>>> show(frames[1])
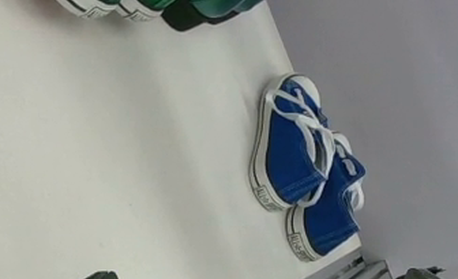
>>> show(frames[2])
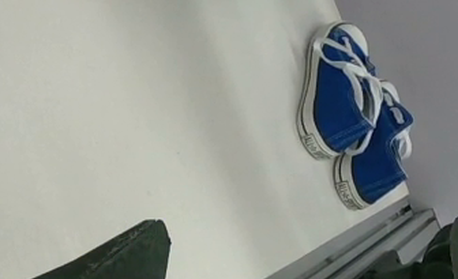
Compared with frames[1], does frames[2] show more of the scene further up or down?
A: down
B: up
A
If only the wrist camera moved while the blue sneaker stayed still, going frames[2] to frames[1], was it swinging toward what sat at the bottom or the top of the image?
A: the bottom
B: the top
B
